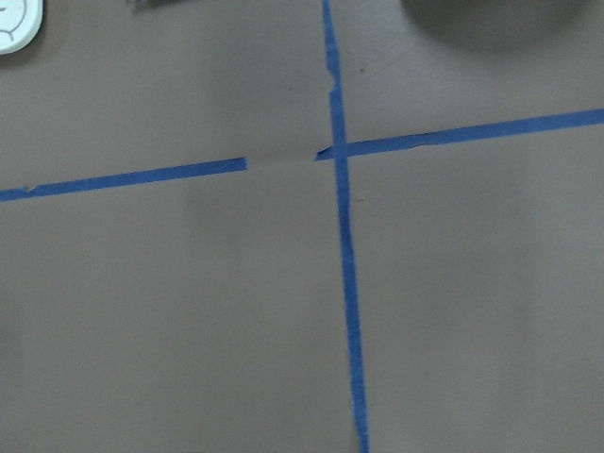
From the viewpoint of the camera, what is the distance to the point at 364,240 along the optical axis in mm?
315

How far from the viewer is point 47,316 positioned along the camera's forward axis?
0.357 metres

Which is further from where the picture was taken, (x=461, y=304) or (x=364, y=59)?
(x=364, y=59)

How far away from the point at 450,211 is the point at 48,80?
34.6 centimetres

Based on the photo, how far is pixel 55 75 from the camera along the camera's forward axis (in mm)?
370

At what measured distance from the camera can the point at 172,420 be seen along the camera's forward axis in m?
0.333

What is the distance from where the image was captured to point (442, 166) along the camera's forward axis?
30.9 cm

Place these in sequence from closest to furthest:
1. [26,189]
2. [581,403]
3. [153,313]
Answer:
[581,403]
[153,313]
[26,189]

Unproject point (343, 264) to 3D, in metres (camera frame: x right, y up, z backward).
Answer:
(0.030, -0.029, -0.317)

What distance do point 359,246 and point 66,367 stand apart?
10.02 inches

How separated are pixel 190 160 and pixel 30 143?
146 mm

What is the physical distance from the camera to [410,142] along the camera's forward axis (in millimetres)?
314

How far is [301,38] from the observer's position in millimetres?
333

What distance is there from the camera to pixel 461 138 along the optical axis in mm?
308

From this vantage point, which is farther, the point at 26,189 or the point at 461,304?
the point at 26,189

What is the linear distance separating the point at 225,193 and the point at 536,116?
9.03 inches

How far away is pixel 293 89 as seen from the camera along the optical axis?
33.2 cm

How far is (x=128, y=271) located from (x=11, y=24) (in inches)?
9.43

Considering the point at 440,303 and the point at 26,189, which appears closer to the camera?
the point at 440,303

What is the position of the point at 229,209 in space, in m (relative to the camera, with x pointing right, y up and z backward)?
(-0.056, 0.012, -0.335)

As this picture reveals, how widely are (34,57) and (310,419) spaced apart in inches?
14.79

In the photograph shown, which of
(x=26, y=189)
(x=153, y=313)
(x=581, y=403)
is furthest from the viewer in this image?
(x=26, y=189)

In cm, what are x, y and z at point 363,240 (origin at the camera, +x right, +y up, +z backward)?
(4.4, -1.1, -31.6)
